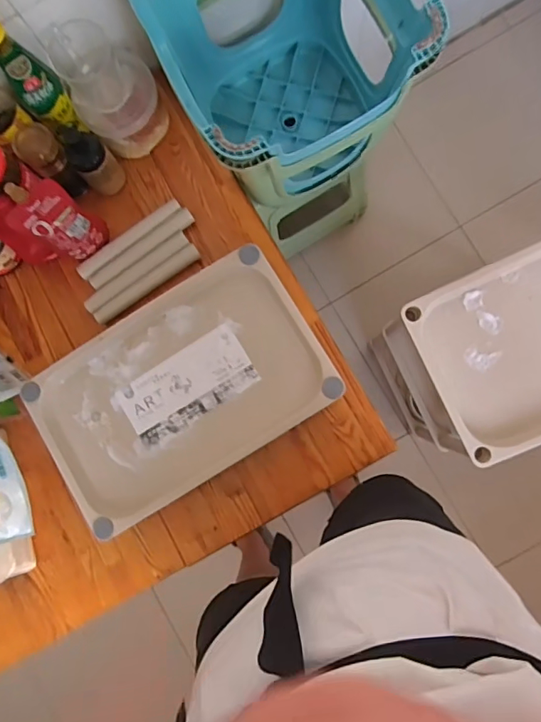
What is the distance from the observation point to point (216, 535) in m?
0.788

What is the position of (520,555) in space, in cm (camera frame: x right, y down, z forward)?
(57.0, 44.3, 112.2)

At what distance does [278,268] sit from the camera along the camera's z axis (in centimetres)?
79.8

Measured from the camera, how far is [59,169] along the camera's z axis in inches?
30.87

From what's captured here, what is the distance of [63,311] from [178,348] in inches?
8.74

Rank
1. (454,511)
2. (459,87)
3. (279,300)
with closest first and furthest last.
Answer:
1. (279,300)
2. (454,511)
3. (459,87)

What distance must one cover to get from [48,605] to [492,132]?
61.99 inches

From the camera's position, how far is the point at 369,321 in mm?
1333

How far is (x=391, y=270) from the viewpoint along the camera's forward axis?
134.3 centimetres

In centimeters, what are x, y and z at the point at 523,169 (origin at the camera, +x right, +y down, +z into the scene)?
(72.0, -54.4, 139.8)

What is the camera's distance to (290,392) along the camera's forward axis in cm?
75.8

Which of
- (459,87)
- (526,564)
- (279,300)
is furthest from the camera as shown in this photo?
(459,87)

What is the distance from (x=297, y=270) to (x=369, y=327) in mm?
250

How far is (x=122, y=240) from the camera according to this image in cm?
83.3

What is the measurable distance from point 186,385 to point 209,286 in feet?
0.539

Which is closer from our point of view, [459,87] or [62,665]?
[62,665]

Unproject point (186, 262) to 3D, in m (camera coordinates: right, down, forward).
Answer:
(-0.141, -0.165, 0.820)

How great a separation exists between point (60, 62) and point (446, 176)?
1096 millimetres

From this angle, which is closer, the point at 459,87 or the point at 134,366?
the point at 134,366

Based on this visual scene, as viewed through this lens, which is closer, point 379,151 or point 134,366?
point 134,366

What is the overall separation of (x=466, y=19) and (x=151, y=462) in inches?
53.29

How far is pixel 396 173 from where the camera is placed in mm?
1313

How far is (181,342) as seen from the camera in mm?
802
